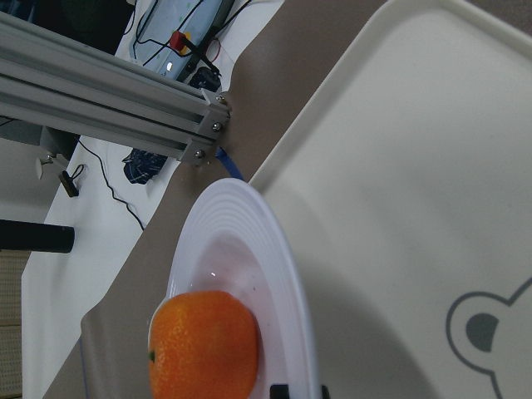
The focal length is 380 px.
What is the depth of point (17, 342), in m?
1.715
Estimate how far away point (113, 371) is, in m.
0.456
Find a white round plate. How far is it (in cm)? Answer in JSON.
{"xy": [233, 249], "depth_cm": 21.4}
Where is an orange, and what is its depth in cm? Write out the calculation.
Location: (204, 340)
Endpoints: (149, 344), (258, 344)
Span in pixels = 258 - 149 = 109 px
Actual span ~ 5.7 cm
Depth = focal length * actual span / span in pixels = 380 * 5.7 / 109 = 19.9 cm
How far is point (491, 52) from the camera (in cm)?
19.3
